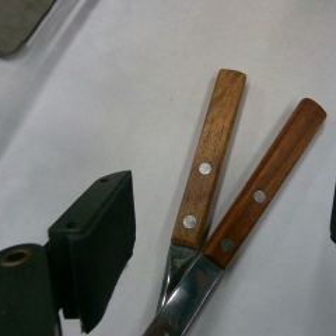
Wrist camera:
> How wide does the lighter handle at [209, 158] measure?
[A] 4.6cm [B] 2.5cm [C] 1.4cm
[C] 1.4cm
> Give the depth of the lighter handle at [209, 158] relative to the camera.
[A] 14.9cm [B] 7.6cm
[A] 14.9cm
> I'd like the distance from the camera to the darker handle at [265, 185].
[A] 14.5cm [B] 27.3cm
[A] 14.5cm
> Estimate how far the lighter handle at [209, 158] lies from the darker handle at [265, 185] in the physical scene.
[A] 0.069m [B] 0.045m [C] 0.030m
[C] 0.030m
